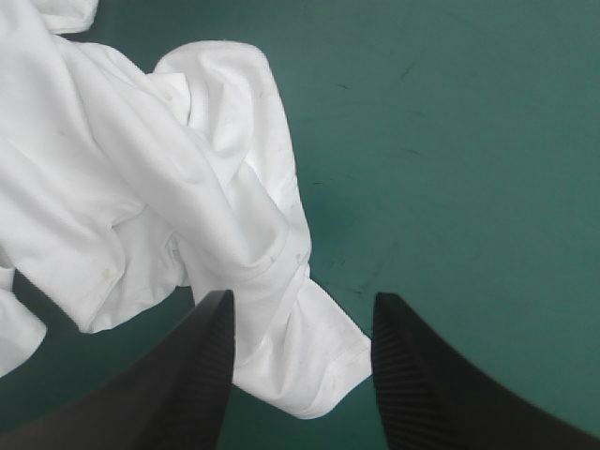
Query: I want to know how far the point at <227, 129> is from the camera. Use centimeters. Just the number.
Result: 24.3
Query: I need to know: is the point at <277, 430> nearer the camera than the point at <188, 317> is? Return a boolean.
Result: false
Query: Based on this photo, what's the distance between the T-shirt at <292, 367> and the point at <224, 372> in centimeters? Just the number.
Result: 14.9
Query: please estimate depth for the T-shirt at <292, 367>
Use centimeters. Just the number.
Result: 24.8
Query: What's the range from the camera to the point at <500, 299> in centimeters? Just the number.
Result: 27.3
Query: how far the point at <227, 129> from the point at <188, 317>
Use centimeters. Just the number.
Result: 15.6
Query: Tell me the distance between the point at <472, 106> and the point at <277, 430>. Use centimeters. Just the number.
Result: 21.8
